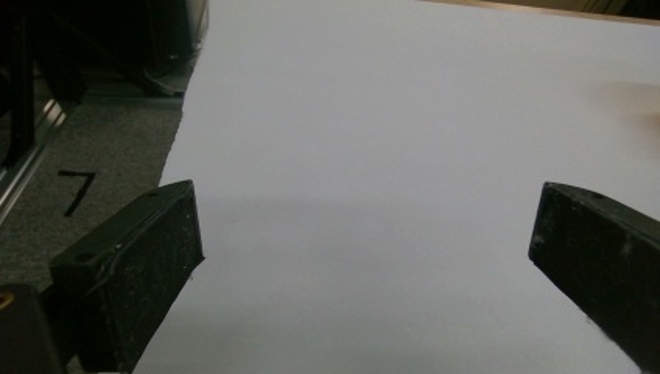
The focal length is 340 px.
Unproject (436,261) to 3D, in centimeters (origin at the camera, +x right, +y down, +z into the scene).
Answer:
(5.7, 4.0, 18.2)

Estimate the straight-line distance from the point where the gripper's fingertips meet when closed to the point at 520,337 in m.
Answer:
0.116

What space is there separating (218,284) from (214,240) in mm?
25

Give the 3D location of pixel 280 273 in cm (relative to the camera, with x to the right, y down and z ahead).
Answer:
(-2.4, 4.2, 16.7)

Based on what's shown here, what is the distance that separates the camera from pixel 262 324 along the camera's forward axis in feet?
0.488

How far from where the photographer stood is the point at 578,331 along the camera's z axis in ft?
0.539

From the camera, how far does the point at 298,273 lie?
0.550 ft

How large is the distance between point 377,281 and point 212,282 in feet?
0.262

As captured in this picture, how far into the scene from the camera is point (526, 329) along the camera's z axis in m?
0.161

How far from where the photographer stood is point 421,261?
0.181 metres

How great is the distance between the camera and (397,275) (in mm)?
173

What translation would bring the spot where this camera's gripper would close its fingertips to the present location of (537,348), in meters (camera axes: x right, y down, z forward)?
(0.087, 0.073, 0.045)

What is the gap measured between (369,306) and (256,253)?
0.203 ft

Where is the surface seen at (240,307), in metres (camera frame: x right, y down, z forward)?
(-0.041, 0.054, 0.153)

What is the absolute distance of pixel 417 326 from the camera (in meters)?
0.157

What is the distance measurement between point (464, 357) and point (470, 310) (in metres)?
0.023

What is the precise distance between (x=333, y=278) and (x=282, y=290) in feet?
0.085

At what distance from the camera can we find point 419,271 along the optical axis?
176 millimetres

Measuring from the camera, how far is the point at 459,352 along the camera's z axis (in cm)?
15.2

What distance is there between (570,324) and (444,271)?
64 millimetres
